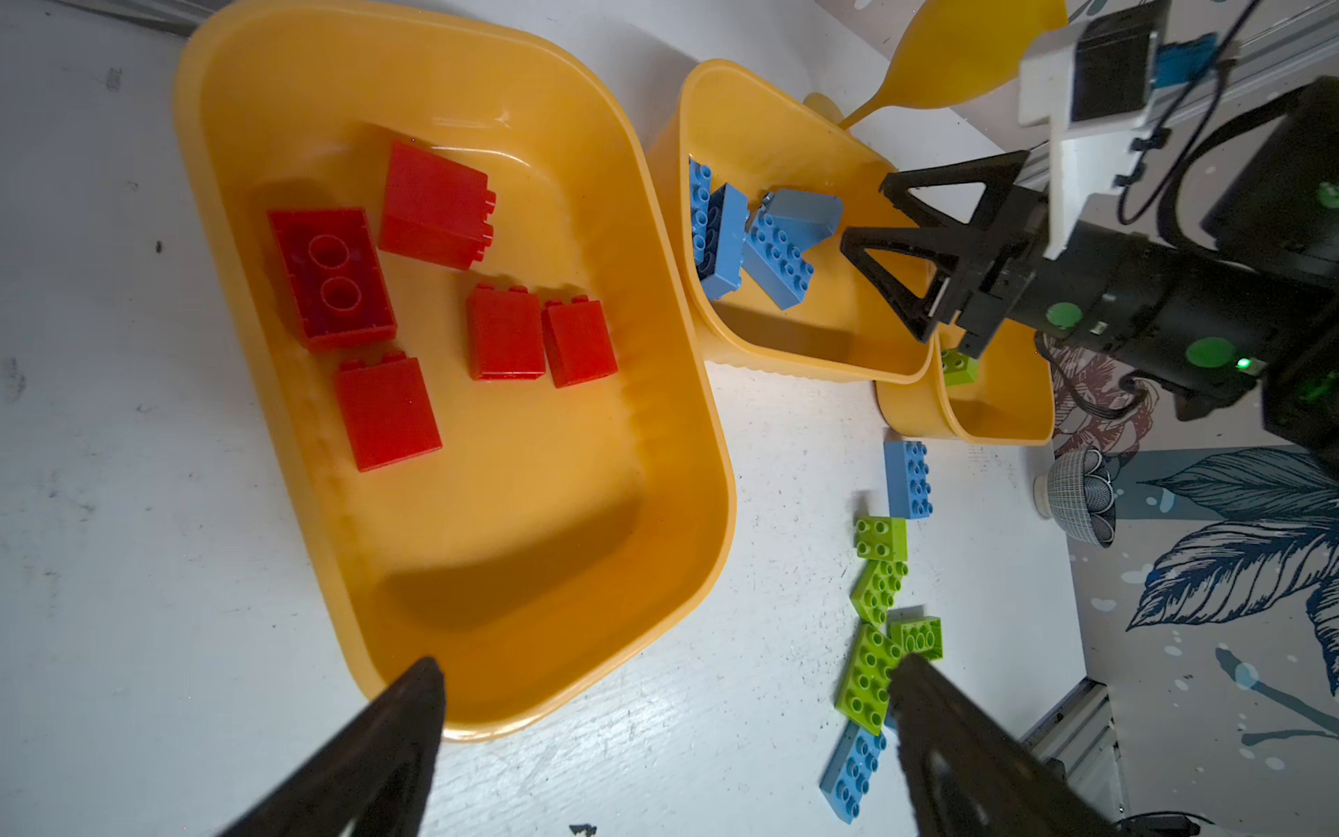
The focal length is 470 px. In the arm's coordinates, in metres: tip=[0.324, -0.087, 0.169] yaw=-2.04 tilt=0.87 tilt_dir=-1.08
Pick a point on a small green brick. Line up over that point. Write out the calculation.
Small green brick: pixel (881, 533)
Where the gripper would land: (473, 588)
Gap right in the image ≈ 0.301 m
Gap up in the image ≈ 0.017 m
Image right, in the arm's axes = (cos(yaw), sin(yaw)) = (cos(-2.04), sin(-2.04)) = (-0.452, -0.892)
Image up, in the arm's axes = (-sin(yaw), cos(yaw)) = (0.892, -0.452)
Move = gap right × image right + gap up × image up = 0.301 × (-0.452, -0.892) + 0.017 × (0.892, -0.452) = (-0.121, -0.276) m
Target = tip + move = (0.324, -0.087) + (-0.121, -0.276) = (0.203, -0.363) m
Length of the move = √((-0.121)² + (-0.276)²) = 0.301 m
Already lined up (within 0.02 m)? 0.301 ≥ 0.02, so no
